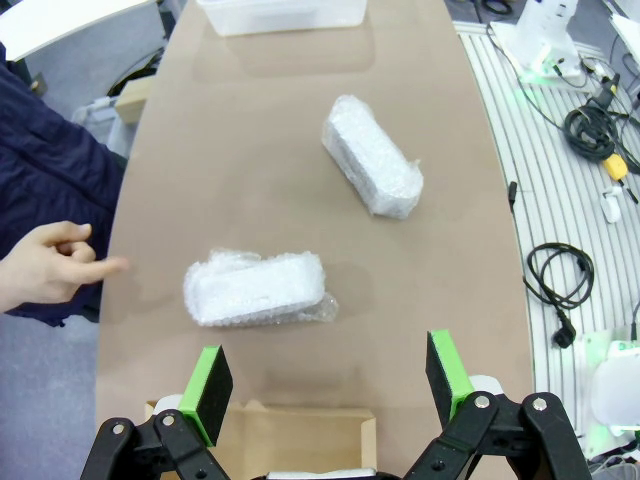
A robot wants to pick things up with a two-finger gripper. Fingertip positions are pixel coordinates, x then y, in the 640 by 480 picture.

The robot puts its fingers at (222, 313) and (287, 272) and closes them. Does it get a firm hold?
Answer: No

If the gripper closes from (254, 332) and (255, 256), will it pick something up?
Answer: Yes

